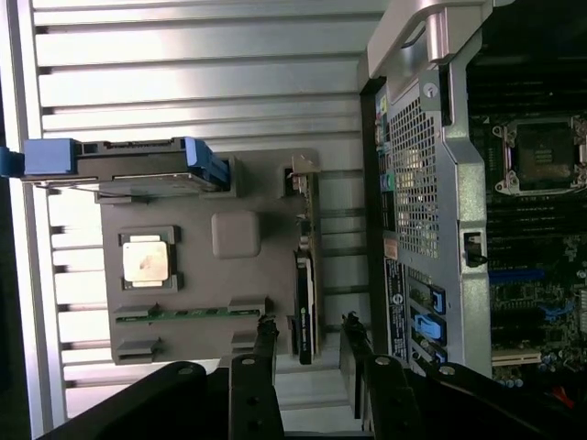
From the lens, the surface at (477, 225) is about 20.3 centimetres away.
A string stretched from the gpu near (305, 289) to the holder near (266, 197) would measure 11.4 centimetres.
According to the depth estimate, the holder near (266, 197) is 36.3 centimetres from the camera.
